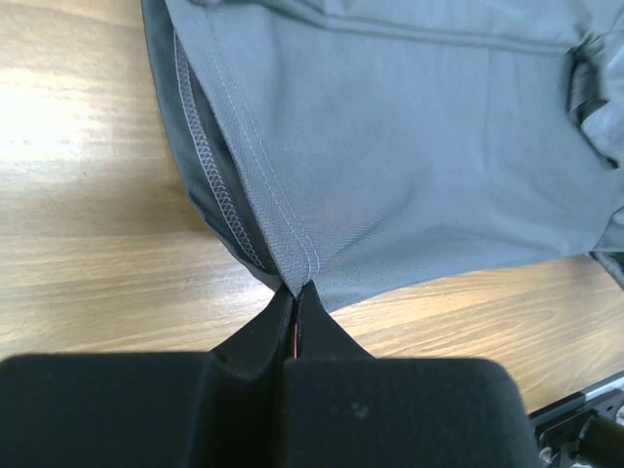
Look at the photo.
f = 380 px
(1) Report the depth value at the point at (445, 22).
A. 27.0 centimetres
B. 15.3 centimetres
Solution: A
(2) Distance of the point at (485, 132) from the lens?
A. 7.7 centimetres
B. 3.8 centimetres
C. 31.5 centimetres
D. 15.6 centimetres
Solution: C
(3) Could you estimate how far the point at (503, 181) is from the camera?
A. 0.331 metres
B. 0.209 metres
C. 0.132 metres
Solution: A
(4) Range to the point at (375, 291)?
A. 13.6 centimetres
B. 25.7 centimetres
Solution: B
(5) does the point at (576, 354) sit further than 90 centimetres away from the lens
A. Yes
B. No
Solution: B
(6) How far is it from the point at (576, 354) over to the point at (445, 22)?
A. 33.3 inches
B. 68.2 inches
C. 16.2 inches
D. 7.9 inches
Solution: C
